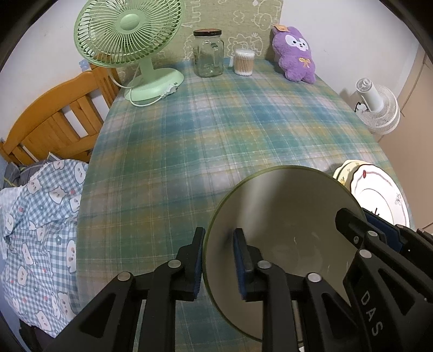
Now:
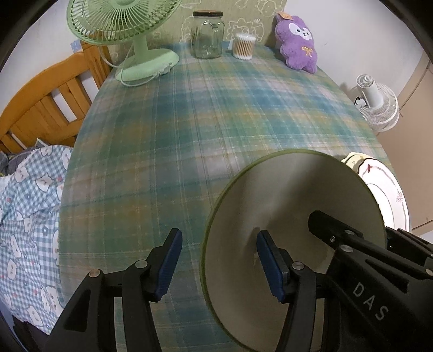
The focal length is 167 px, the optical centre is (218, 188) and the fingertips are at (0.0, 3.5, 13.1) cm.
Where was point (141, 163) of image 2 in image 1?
[153, 180]
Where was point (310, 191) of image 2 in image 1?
[298, 201]
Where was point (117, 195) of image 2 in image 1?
[132, 208]
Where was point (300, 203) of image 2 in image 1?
[292, 212]
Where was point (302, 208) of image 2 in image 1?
[293, 216]
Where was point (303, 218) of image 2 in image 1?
[294, 225]
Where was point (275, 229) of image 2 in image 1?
[270, 236]
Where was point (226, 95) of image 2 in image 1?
[229, 113]
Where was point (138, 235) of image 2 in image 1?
[152, 242]
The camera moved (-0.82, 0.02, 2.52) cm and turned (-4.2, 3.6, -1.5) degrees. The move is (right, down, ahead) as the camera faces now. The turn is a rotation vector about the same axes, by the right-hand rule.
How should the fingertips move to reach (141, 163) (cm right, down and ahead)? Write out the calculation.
Same point in image 1: (153, 180)
Lens distortion: small
With the camera's turn undone = (153, 180) rotated by (4.2, -3.6, 1.5) degrees = (141, 165)
Shift in y = 165 - 163 = 2 px, too small to triangulate
Depth ≈ 19.9 cm
Right of the camera ≈ -10.0 cm
Down from the camera ≈ -3.2 cm
Offset = (right, down, depth) - fingertips = (-10.0, -3.2, 19.9) - (0.0, 3.5, 13.1) = (-10.0, -6.7, 6.8) cm
Between the fingers? no
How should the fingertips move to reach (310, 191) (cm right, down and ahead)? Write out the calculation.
Same point in image 1: (298, 201)
Lens distortion: too large to triangulate
Depth ≈ 11.3 cm
Right of the camera ≈ 7.0 cm
Down from the camera ≈ 0.2 cm
Offset = (right, down, depth) - fingertips = (7.0, 0.2, 11.3) - (0.0, 3.5, 13.1) = (7.0, -3.3, -1.8) cm
Between the fingers? no
